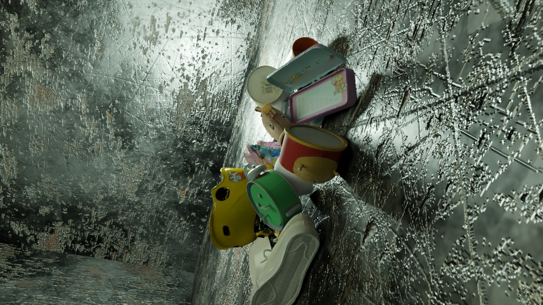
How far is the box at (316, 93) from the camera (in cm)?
79.3
